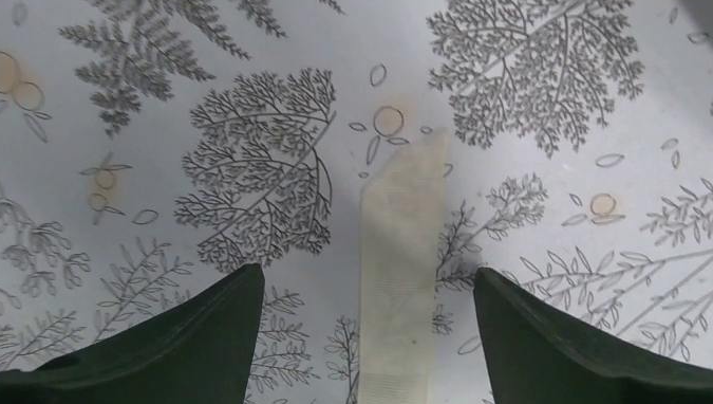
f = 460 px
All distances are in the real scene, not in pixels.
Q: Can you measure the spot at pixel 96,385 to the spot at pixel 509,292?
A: 0.093 m.
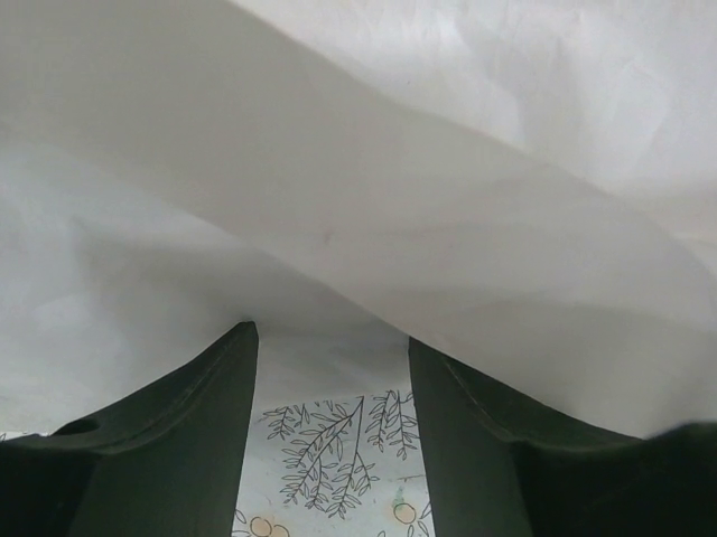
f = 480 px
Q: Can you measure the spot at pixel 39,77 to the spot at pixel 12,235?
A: 0.052 m.
